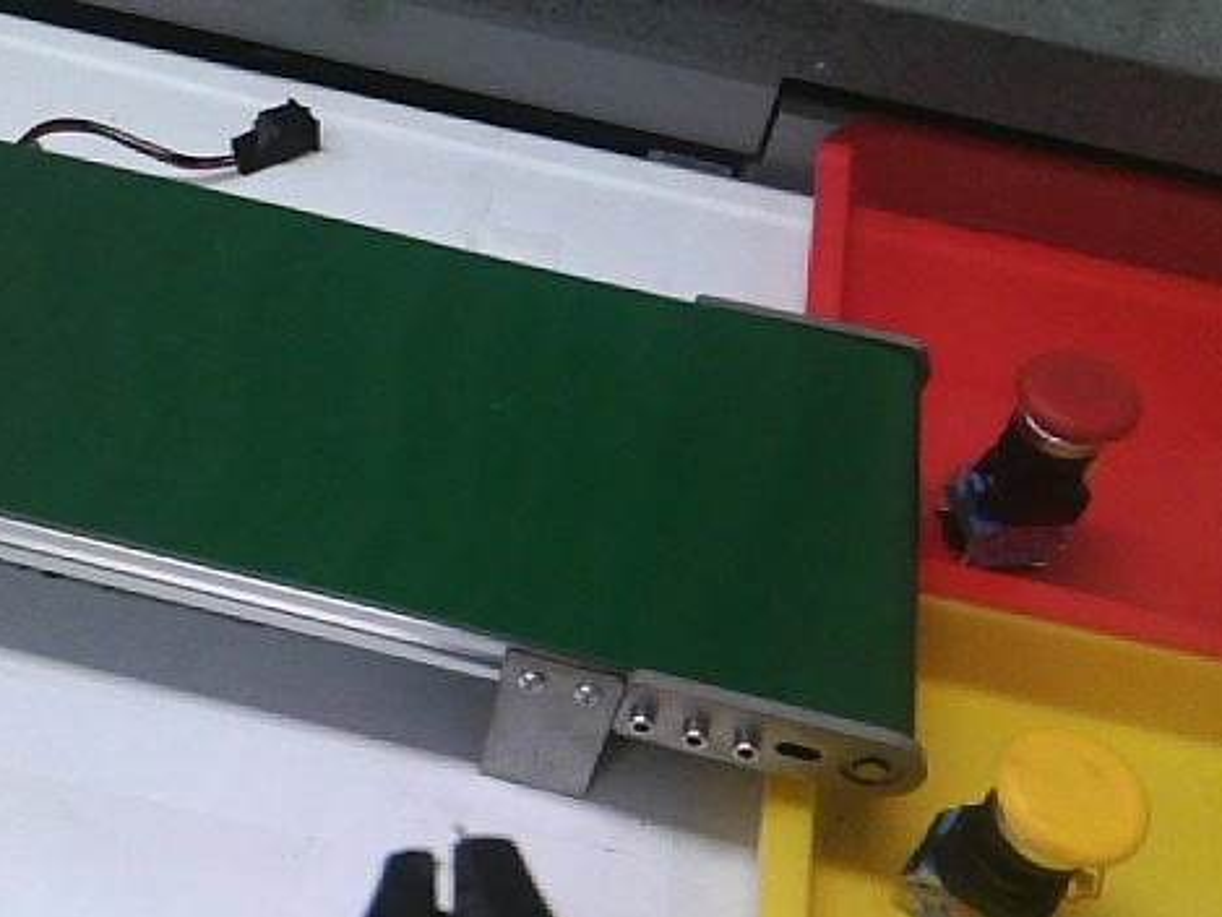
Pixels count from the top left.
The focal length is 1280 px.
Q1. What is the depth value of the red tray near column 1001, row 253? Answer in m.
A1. About 0.557 meters.

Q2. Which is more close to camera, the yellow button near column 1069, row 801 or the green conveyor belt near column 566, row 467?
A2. The yellow button is in front.

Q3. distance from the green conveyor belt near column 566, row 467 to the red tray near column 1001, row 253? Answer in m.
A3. I'd say 0.293 meters.

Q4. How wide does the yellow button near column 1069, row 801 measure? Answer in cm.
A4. Maybe 3.6 centimeters.

